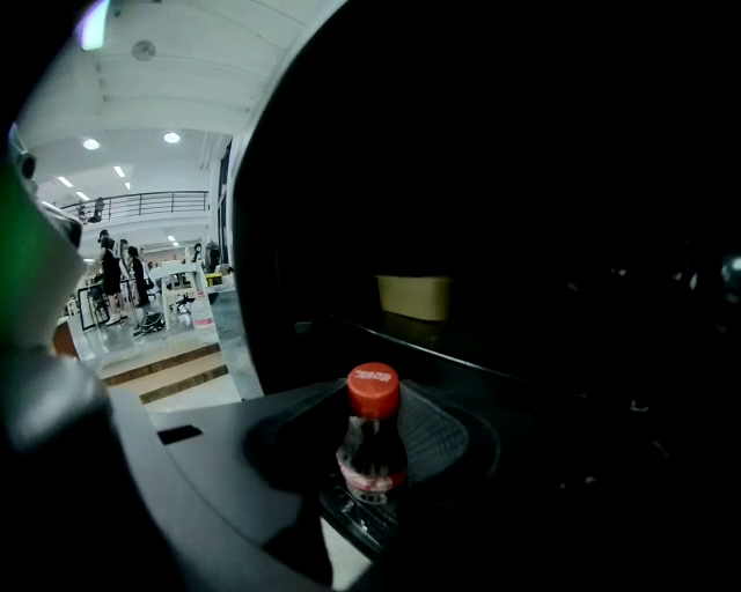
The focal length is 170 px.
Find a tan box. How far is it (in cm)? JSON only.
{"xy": [416, 297], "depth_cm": 18.2}
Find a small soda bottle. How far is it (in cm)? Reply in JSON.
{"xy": [374, 398], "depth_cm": 9.0}
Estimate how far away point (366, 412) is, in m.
0.089
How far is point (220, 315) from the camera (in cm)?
86.0
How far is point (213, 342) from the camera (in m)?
1.430
